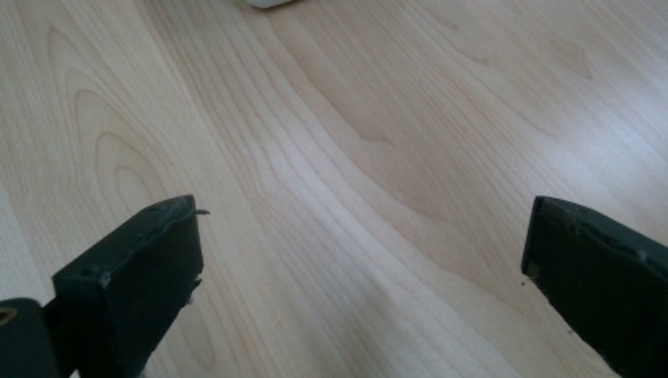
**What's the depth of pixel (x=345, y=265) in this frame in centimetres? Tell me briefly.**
It's 16.4 cm away.

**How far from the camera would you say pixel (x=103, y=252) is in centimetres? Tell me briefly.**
About 6.3 cm from the camera.

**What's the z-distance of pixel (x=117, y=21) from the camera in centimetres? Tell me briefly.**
Roughly 19.8 cm.

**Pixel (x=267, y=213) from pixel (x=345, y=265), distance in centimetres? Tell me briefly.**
Best guess: 4.6 cm.

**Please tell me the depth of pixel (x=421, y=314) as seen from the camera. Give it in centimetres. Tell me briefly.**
About 16.1 cm from the camera.

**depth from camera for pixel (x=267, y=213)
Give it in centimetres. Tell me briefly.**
16.8 cm or so.

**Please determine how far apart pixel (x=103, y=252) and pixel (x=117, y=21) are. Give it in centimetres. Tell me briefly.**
19.2 cm

